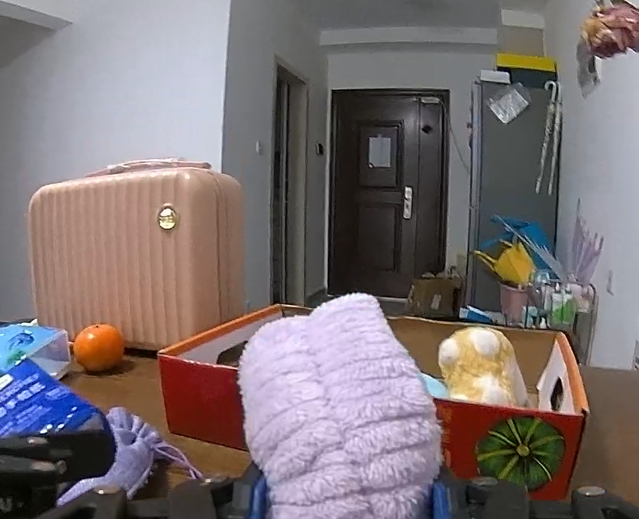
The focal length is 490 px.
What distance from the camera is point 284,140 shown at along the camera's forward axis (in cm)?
398.7

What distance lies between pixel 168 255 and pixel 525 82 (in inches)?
114.82

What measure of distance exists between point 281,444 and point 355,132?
193.31 inches

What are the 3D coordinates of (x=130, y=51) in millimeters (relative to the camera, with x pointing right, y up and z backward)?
(-1259, 1432, -2930)

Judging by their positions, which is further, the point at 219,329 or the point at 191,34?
the point at 191,34

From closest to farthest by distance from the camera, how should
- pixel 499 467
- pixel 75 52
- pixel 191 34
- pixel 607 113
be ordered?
pixel 499 467 → pixel 607 113 → pixel 191 34 → pixel 75 52

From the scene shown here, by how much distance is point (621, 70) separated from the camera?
1.50 metres

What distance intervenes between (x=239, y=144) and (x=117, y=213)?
8.513ft

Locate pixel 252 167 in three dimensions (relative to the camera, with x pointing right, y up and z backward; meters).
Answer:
(-0.455, 0.629, -3.280)

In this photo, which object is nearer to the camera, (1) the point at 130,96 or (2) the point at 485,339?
(2) the point at 485,339

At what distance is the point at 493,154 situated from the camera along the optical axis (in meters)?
2.85

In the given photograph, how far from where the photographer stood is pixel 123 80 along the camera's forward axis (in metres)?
2.96

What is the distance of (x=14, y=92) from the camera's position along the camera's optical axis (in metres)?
3.26

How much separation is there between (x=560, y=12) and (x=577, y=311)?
1993mm

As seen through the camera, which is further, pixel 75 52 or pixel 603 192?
pixel 75 52

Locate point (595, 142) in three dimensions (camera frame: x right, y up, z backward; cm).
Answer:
(121.5, 57.3, -192.7)

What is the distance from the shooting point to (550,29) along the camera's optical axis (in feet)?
9.39

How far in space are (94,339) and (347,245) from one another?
4456 millimetres

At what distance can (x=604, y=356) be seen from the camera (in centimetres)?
162.4

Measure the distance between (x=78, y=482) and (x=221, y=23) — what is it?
3080 mm

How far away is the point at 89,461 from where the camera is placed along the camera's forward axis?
0.509 feet

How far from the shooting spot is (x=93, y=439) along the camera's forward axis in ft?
0.53

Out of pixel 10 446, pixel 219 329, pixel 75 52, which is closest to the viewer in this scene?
pixel 10 446
